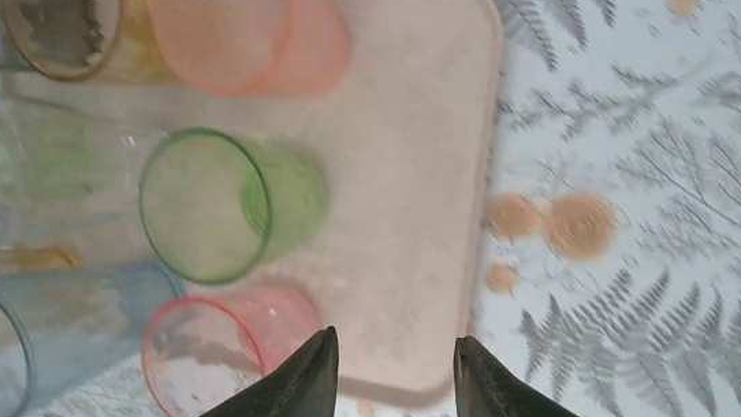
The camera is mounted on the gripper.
Width across the green translucent plastic tumbler near [230, 203], please.
Answer: The green translucent plastic tumbler near [230, 203]: about 10.1 cm.
Say the depth of the tray.
Answer: 34.0 cm, roughly.
What's the depth to the green translucent plastic tumbler near [230, 203]?
Answer: It's roughly 33.4 cm from the lens.
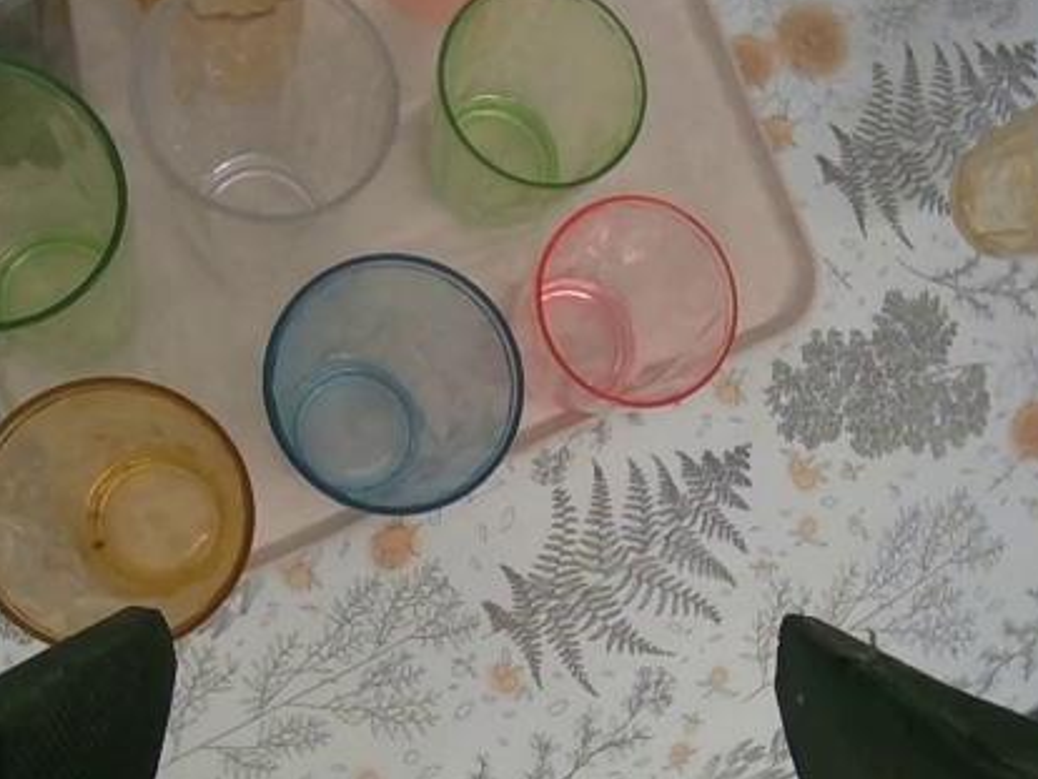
Width across the pink translucent plastic tumbler near [630, 311], please.
Answer: The pink translucent plastic tumbler near [630, 311]: about 8.8 cm.
Say the depth of the pink translucent plastic tumbler near [630, 311].
Answer: 45.8 cm, roughly.
What's the depth to the tray?
Answer: It's roughly 48.7 cm from the lens.
